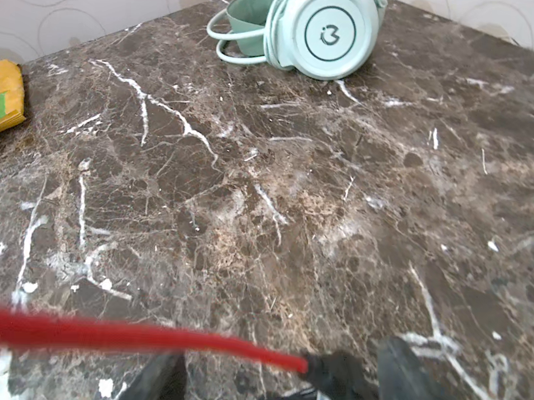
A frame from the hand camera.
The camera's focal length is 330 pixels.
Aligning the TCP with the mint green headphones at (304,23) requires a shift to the right.
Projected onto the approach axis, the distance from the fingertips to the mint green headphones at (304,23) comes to 29.2 centimetres.
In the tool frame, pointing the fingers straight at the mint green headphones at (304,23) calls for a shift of 2.6 centimetres to the right and 5.8 centimetres up.
